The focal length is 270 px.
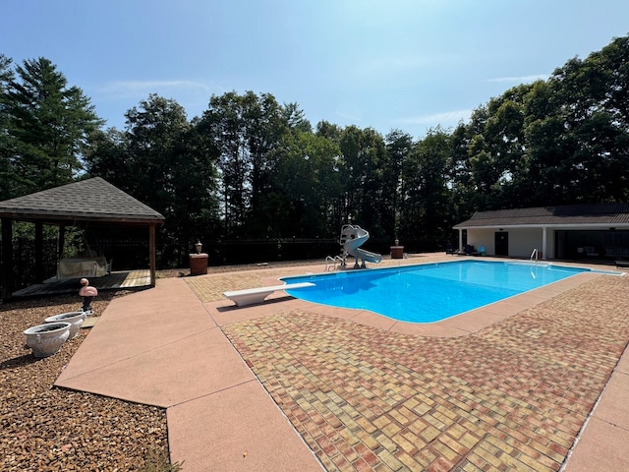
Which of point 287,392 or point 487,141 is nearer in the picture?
point 287,392

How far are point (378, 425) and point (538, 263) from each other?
16706 mm

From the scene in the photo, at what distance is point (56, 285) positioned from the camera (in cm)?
816

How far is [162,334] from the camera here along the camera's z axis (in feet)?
14.0

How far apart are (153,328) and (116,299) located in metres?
3.12

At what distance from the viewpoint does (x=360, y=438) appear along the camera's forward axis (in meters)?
2.02

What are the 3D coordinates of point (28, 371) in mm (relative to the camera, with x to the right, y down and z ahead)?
(-3350, 1580, 3139)

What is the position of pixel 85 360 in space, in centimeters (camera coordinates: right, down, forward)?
(-291, 157, 340)

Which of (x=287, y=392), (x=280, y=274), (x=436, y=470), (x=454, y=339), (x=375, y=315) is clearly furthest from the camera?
(x=280, y=274)

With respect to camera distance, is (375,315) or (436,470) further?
(375,315)

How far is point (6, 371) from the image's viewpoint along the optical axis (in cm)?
313

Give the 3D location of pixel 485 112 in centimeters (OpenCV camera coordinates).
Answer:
(1845, -1335, 2905)

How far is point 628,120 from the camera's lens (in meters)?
20.0

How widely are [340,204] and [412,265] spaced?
13165 millimetres

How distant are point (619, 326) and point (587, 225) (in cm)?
1435

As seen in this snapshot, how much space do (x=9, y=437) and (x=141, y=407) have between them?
0.87m

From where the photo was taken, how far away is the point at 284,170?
1933 cm

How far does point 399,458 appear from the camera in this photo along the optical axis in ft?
5.98

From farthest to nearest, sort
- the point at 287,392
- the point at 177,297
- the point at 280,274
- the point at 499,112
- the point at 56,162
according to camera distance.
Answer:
the point at 499,112 > the point at 56,162 > the point at 280,274 > the point at 177,297 > the point at 287,392

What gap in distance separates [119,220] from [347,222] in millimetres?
19750

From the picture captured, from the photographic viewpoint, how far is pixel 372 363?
3211 millimetres

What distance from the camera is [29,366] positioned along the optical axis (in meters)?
3.27

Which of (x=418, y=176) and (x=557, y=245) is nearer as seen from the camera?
(x=557, y=245)
